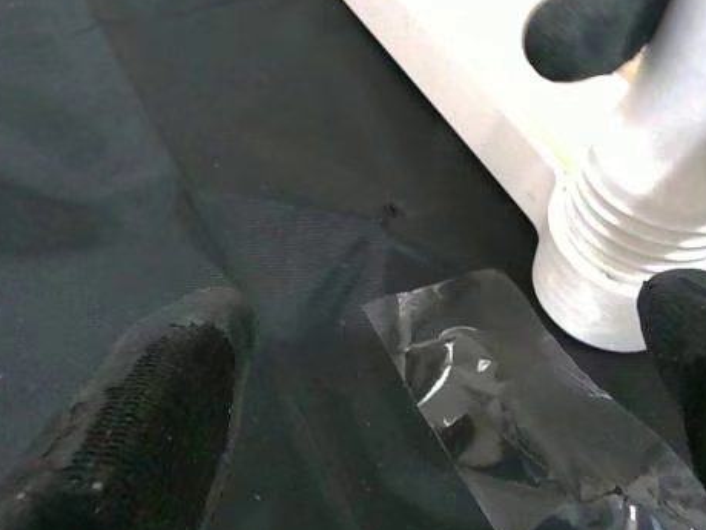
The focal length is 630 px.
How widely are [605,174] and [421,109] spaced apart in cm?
13.5

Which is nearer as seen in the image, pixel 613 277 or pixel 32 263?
pixel 613 277

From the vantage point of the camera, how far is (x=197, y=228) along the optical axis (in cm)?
25.4

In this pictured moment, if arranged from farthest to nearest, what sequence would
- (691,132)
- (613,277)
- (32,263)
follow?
(32,263)
(613,277)
(691,132)

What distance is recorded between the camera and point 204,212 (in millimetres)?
259

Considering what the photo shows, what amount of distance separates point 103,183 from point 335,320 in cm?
11.8

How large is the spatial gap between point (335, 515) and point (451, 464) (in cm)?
3.9

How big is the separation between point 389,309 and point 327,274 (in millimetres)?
28

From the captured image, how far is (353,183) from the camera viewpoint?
0.265 metres

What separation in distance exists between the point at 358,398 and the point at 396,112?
13.8 cm

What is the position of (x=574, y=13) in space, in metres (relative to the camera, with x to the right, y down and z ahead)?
(0.043, -0.049, 0.116)

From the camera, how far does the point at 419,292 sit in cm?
23.4

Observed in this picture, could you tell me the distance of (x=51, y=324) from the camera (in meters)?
0.229

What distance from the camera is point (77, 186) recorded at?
0.267 m

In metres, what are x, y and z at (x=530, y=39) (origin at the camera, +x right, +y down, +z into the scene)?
(0.036, -0.046, 0.121)

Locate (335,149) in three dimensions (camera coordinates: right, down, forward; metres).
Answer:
(-0.008, -0.051, 0.277)

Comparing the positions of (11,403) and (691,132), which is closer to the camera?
(691,132)

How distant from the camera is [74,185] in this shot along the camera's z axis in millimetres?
268

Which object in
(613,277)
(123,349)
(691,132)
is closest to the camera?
(123,349)

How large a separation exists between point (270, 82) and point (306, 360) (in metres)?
0.150

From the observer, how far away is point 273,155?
0.276 metres

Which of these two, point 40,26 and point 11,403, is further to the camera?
point 40,26

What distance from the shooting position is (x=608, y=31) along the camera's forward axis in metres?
0.117
